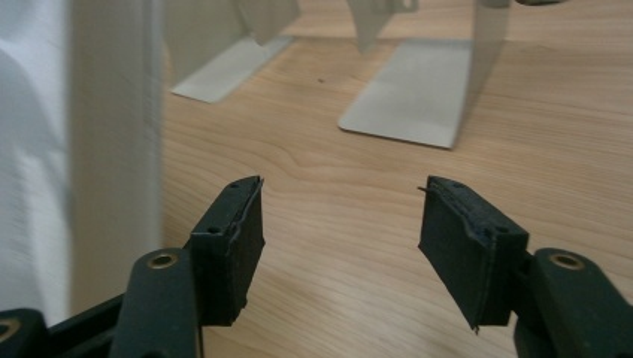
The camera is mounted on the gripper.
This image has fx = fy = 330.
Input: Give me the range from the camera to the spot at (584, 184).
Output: About 16 cm from the camera.
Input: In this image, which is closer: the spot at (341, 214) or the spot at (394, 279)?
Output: the spot at (394, 279)
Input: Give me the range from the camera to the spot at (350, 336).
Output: It's 14 cm away.
